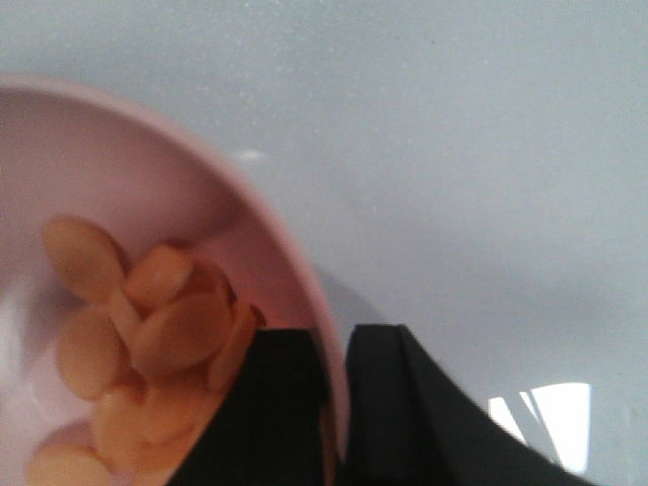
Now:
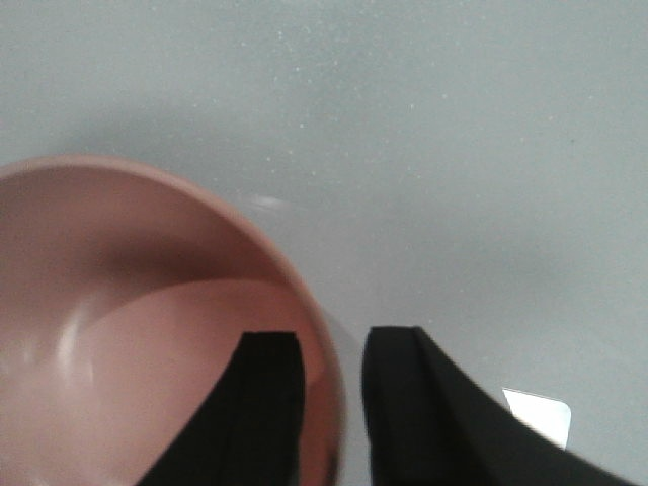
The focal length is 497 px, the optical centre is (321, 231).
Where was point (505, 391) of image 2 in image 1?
hidden
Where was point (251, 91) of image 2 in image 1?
[81, 51]
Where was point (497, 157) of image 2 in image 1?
[357, 89]
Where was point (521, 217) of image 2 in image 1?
[391, 153]
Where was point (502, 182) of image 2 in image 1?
[366, 117]
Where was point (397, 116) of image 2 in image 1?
[243, 57]
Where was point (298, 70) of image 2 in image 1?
[129, 19]
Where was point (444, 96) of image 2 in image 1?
[291, 27]
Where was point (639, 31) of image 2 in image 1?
out of view
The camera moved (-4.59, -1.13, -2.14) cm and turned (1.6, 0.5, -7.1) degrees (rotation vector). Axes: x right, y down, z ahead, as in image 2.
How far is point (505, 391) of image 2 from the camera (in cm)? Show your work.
Same point in image 1: hidden, so can't triangulate
Depth by eye: about 16.8 cm
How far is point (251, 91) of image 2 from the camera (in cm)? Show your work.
Same point in image 1: (81, 51)
Lens distortion: small
With the camera's turn undone = (81, 51) rotated by (-1.6, -0.5, 7.1) degrees = (101, 38)
Shift in x = 101 - 251 = -150 px
Pixels from centre = 101 - 321 = -220 px
Depth = (focal length * move right - pixels from centre * move ahead) / shift = (497 * (-4.59) - (-220) * (-2.14)) / (-150) = (-2281.23 - 470.8) / (-150) = -2752.03 / (-150) = 18.3 cm
